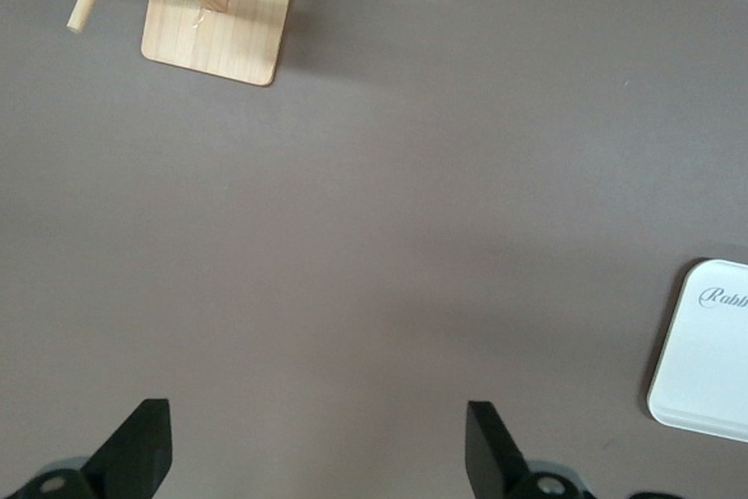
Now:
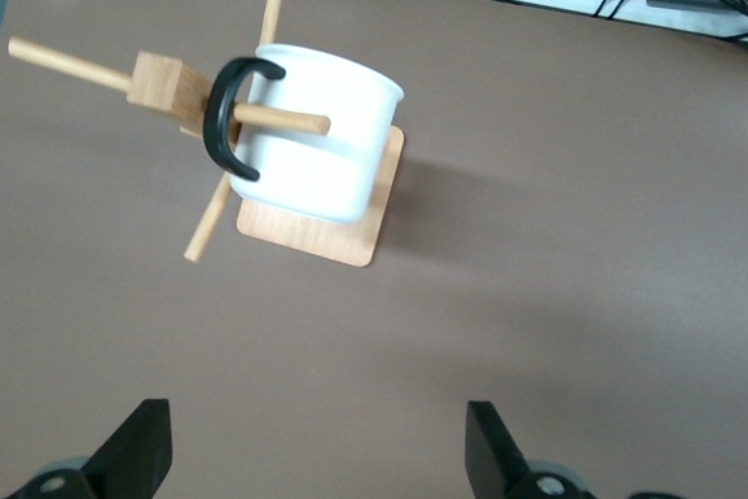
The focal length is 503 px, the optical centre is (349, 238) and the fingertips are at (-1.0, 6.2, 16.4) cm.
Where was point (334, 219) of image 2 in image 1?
out of view
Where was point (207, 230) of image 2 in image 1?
[88, 4]
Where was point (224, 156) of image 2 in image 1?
out of view
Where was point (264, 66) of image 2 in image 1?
out of view
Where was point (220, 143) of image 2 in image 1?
out of view
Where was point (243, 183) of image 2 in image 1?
out of view
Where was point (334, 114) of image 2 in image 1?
out of view
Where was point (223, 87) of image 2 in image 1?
out of view
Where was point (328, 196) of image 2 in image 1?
out of view
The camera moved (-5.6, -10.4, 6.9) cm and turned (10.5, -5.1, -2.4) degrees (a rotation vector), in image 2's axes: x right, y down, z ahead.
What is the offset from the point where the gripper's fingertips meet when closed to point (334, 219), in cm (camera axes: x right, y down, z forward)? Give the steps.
Match in image 1: out of view, so can't triangulate
Depth ≈ 29.5 cm
Right of the camera = (x − centre x) × depth / focal length = (334 − 349) × 29.5 / 503 = -0.9 cm
Down from the camera = (y − centre y) × depth / focal length = (219 − 238) × 29.5 / 503 = -1.1 cm
Offset = (right, down, depth) − fingertips = (-0.9, -1.1, 29.5) − (-1.0, 6.2, 16.4) = (0.1, -7.3, 13.1) cm
Is that point where the fingertips would close? no
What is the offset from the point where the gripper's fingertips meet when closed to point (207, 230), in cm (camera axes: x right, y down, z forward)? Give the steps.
Match in image 1: (88, 4)
Lens distortion: small
Without the rotation = (88, 4) rotated by (-10.5, 5.1, 2.4) degrees = (164, 106)
Disparity in y = 106 − 230 = -124 px
Pixels from centre = 106 − 238 = -132 px
Depth = (focal length × move down − pixels from centre × move ahead) / disparity = (503 × (-10.4) − (-132) × 6.9) / (-124) = (-5231.2 − (-910.8)) / (-124) = -4320.4 / (-124) = 34.8 cm
Right of the camera = (x − centre x) × depth / focal length = (207 − 349) × 34.8 / 503 = -9.8 cm
Down from the camera = (y − centre y) × depth / focal length = (230 − 238) × 34.8 / 503 = -0.6 cm
Offset = (right, down, depth) − fingertips = (-9.8, -0.6, 34.8) − (-1.0, 6.2, 16.4) = (-8.8, -6.8, 18.4) cm
Is that point where the fingertips would close? no
